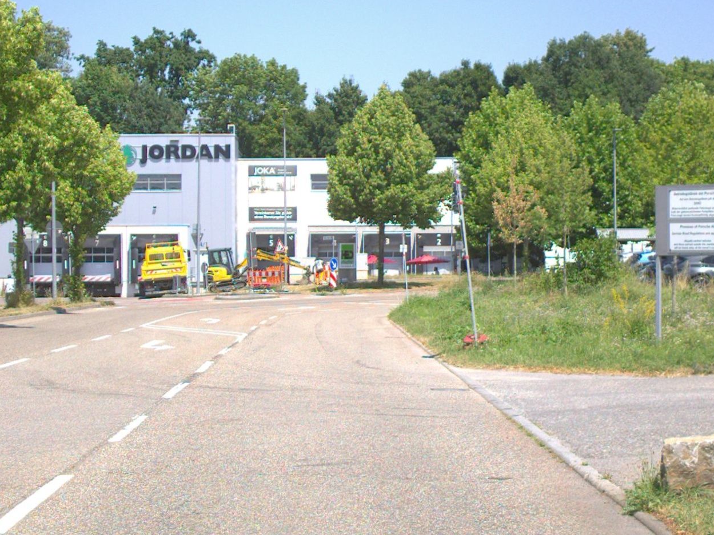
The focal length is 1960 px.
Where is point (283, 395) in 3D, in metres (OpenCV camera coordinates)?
(-0.88, 1.53, 23.51)

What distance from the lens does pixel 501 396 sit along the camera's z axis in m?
23.8

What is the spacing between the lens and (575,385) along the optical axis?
25.8 meters

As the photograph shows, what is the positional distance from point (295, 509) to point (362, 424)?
7097 millimetres

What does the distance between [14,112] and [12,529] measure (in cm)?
3458

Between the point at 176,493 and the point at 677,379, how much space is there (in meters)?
14.4

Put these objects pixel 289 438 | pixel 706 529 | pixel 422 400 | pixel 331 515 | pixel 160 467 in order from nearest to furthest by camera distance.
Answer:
1. pixel 706 529
2. pixel 331 515
3. pixel 160 467
4. pixel 289 438
5. pixel 422 400

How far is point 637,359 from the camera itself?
27.7 meters

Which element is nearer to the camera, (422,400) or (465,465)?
(465,465)

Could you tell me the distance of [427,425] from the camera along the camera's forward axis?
19.4 m

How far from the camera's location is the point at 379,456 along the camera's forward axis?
52.3ft

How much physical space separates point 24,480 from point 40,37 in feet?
108

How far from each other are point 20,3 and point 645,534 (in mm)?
34398

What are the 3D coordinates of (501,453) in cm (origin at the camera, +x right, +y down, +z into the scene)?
(121, 155, 1650)

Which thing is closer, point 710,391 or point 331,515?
point 331,515

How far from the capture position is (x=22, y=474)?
46.0 feet

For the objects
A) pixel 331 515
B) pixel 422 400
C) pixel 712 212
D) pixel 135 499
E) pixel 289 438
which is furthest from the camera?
pixel 712 212

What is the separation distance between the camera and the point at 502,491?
13.6 metres

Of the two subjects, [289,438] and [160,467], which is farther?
[289,438]

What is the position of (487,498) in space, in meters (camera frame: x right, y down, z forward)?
(0.88, 1.54, 13.15)

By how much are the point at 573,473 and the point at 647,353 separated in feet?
44.7

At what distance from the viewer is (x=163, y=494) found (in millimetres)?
13044

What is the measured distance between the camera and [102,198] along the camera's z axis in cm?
7450
